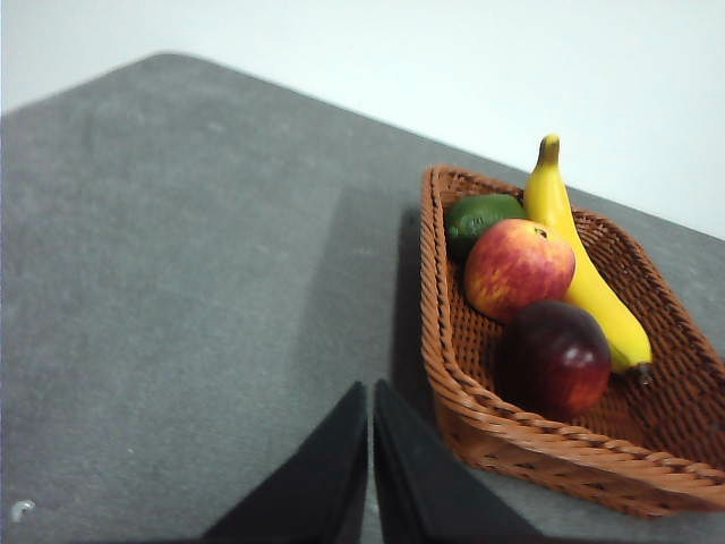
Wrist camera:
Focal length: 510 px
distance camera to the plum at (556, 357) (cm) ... 27
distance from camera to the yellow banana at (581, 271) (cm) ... 38
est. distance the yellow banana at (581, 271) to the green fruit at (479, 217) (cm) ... 8
